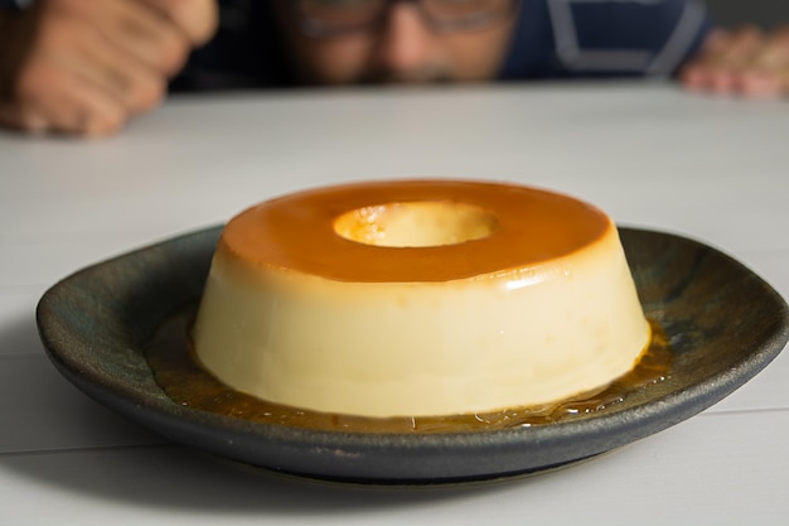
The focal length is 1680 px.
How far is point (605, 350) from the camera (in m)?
0.69
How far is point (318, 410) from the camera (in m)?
0.66
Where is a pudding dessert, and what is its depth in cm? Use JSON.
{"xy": [419, 298], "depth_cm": 64.9}
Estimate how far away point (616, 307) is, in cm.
70.7
